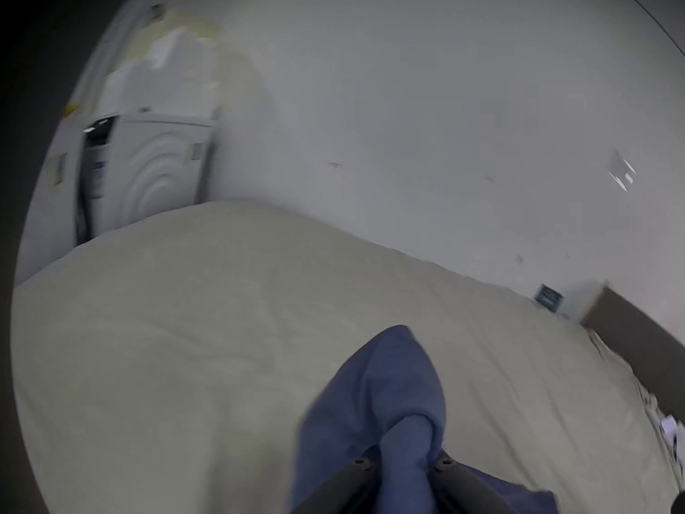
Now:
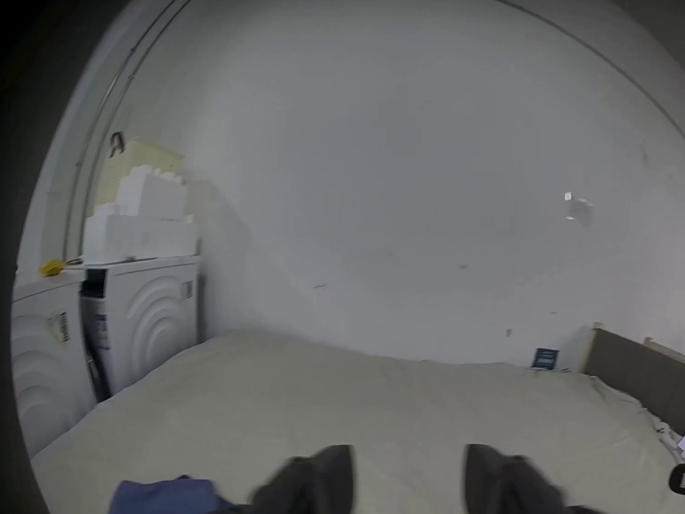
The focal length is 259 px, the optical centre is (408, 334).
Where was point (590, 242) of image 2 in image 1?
[622, 203]
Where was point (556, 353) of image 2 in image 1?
[559, 297]
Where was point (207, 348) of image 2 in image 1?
[203, 206]
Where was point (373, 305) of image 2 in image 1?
[387, 192]
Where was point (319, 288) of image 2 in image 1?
[334, 165]
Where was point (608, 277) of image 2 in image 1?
[631, 244]
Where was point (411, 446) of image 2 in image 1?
[397, 319]
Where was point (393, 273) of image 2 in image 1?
[415, 164]
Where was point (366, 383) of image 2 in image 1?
[362, 259]
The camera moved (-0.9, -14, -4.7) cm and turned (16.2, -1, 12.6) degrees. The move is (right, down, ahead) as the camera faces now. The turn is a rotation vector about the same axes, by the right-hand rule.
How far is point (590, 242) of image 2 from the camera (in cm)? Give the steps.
Same point in image 1: (622, 203)
Lens distortion: too large to triangulate
Estimated depth ≈ 127.8 cm
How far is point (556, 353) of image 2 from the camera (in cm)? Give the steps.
Same point in image 1: (559, 297)
Lens distortion: too large to triangulate
Estimated depth ≈ 142.9 cm
